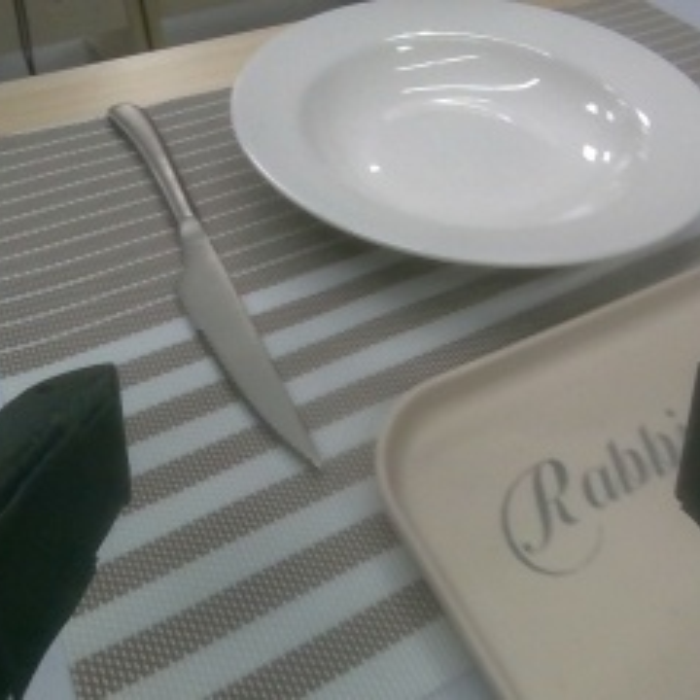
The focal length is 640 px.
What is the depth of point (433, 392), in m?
0.203
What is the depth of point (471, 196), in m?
0.281
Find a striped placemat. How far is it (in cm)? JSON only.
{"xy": [161, 555], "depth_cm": 17.9}
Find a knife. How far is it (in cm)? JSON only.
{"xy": [220, 313], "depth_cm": 23.3}
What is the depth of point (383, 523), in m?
0.187
